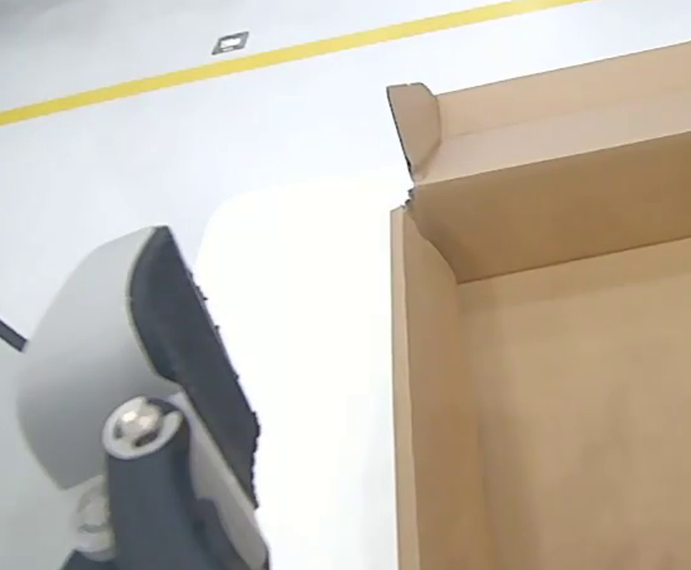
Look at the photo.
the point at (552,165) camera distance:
30 cm
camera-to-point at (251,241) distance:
43 cm
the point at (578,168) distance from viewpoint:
29 cm
